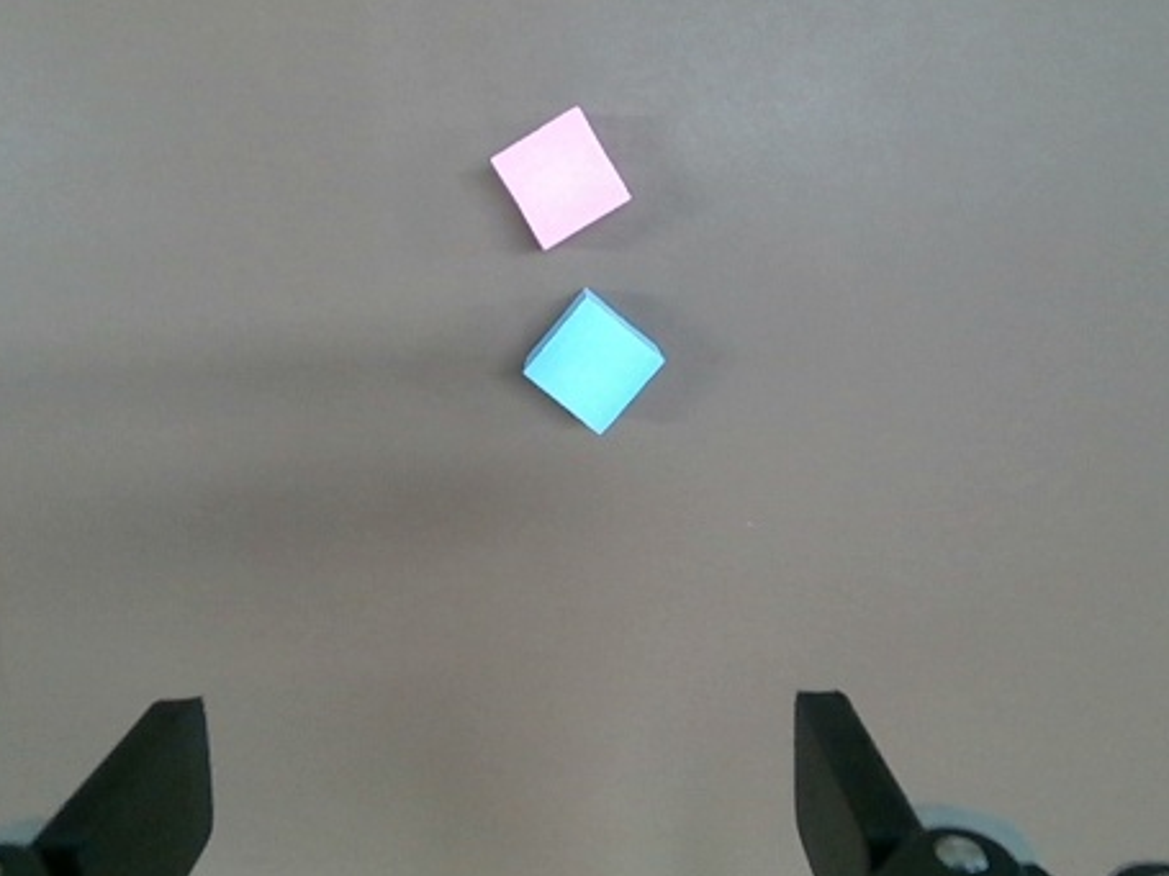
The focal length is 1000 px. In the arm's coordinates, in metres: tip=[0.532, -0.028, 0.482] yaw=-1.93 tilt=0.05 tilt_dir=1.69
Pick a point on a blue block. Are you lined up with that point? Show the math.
Blue block: pixel (594, 360)
Spot straight below the gripper: (572, 352)
Gap right in the image ~ 0.013 m
Gap up in the image ~ -0.005 m
Image right, in the arm's axes = (cos(yaw), sin(yaw)) = (cos(-1.93), sin(-1.93)) = (-0.352, -0.936)
Image up, in the arm's axes = (-sin(yaw), cos(yaw)) = (0.936, -0.352)
Move = gap right * image right + gap up * image up = 0.013 * (-0.352, -0.936) + (-0.005) * (0.936, -0.352) = (-0.009, -0.010) m
Goal = tip + move = (0.532, -0.028) + (-0.009, -0.010) = (0.523, -0.038) m
Distance to move = sqrt((-0.009)**2 + (-0.010)**2) = 0.013 m
Lined up (within 0.02 m)? 0.013 < 0.02, so yes
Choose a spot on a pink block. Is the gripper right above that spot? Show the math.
Pink block: pixel (558, 178)
Spot straight below the gripper: (572, 352)
Gap right in the image ~ -0.007 m
Gap up in the image ~ 0.101 m
Image right, in the arm's axes = (cos(yaw), sin(yaw)) = (cos(-1.93), sin(-1.93)) = (-0.352, -0.936)
Image up, in the arm's axes = (-sin(yaw), cos(yaw)) = (0.936, -0.352)
Move = gap right * image right + gap up * image up = -0.007 * (-0.352, -0.936) + 0.101 * (0.936, -0.352) = (0.097, -0.029) m
Goal = tip + move = (0.532, -0.028) + (0.097, -0.029) = (0.629, -0.057) m
Distance to move = sqrt(0.097**2 + (-0.029)**2) = 0.101 m
Lined up (within 0.02 m)? 0.101 >= 0.02, so no
